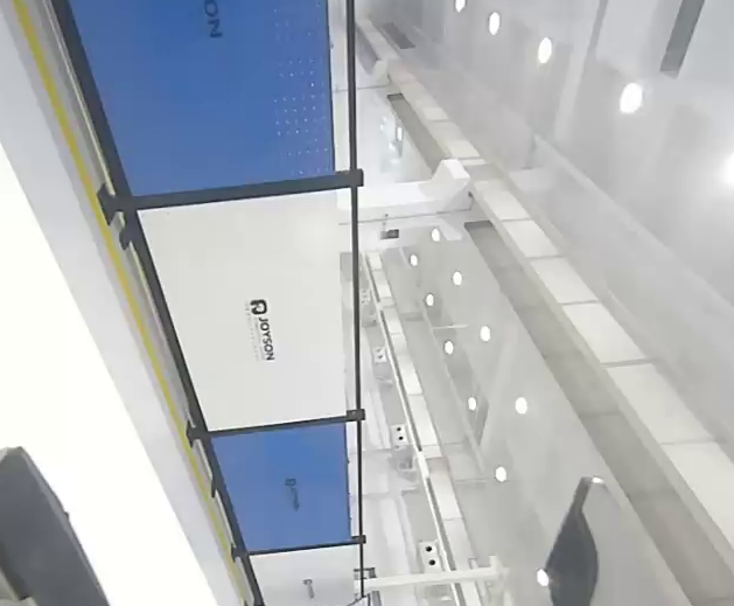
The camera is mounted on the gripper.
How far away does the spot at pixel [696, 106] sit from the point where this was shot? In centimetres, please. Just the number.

339

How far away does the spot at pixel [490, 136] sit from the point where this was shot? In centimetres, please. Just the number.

556

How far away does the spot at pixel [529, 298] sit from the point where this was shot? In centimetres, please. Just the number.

492

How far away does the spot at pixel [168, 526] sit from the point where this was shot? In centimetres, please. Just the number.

64

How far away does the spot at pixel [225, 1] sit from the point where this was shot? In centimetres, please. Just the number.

156

